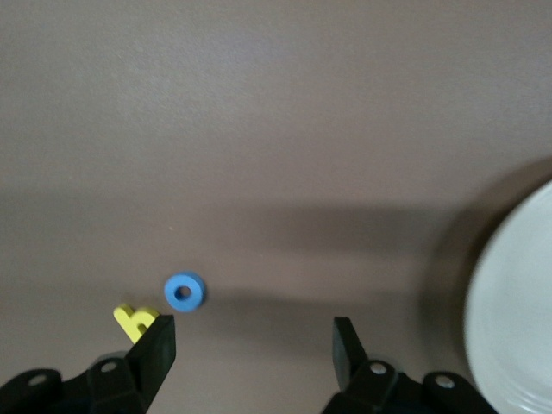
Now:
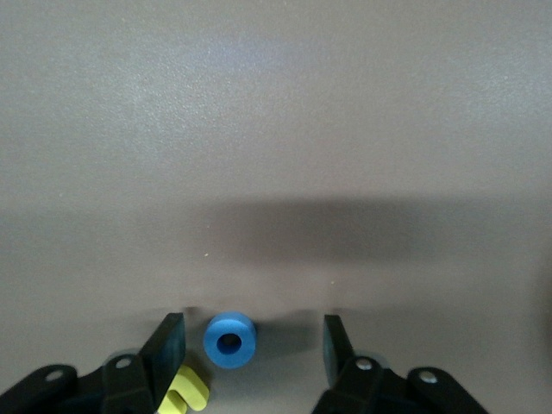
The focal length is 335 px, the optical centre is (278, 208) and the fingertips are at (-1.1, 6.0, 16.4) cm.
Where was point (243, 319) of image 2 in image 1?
[195, 277]
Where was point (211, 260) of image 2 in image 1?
[176, 233]
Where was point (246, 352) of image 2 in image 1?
[194, 300]
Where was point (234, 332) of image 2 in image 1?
[187, 285]
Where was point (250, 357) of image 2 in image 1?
[197, 305]
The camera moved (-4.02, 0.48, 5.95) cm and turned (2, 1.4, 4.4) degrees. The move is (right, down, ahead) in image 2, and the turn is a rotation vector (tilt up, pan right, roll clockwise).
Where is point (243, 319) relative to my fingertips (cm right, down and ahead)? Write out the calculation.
Match in image 1: (195, 277)
Lens distortion: small
With the camera's turn undone = (195, 277) rotated by (-2, -1.4, -4.4) degrees = (192, 296)
Parallax in x = 192 - 243 = -51 px
Pixels from centre = 192 - 278 = -86 px
Depth = (focal length * move right - pixels from centre * move ahead) / parallax = (335 * (-4.02) - (-86) * 5.95) / (-51) = (-1346.7 - (-511.7)) / (-51) = -835 / (-51) = 16.4 cm
Right of the camera = (x - centre x) * depth / focal length = (243 - 278) * 16.4 / 335 = -1.7 cm
Down from the camera = (y - centre y) * depth / focal length = (319 - 208) * 16.4 / 335 = 5.4 cm
Offset = (right, down, depth) - fingertips = (-1.7, 5.4, 16.4) - (-1.1, 6.0, 16.4) = (-0.6, -0.6, 0.0) cm
Between the fingers? yes
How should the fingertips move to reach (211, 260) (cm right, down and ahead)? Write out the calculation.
Match in image 1: (176, 233)
Lens distortion: small
With the camera's turn undone = (176, 233) rotated by (-2, -1.4, -4.4) degrees = (169, 253)
Parallax in x = 169 - 211 = -42 px
Pixels from centre = 169 - 278 = -109 px
Depth = (focal length * move right - pixels from centre * move ahead) / parallax = (335 * (-4.02) - (-109) * 5.95) / (-42) = (-1346.7 - (-648.55)) / (-42) = -698.15 / (-42) = 16.6 cm
Right of the camera = (x - centre x) * depth / focal length = (211 - 278) * 16.6 / 335 = -3.3 cm
Down from the camera = (y - centre y) * depth / focal length = (260 - 208) * 16.6 / 335 = 2.6 cm
Offset = (right, down, depth) - fingertips = (-3.3, 2.6, 16.6) - (-1.1, 6.0, 16.4) = (-2.2, -3.4, 0.2) cm
Between the fingers? no
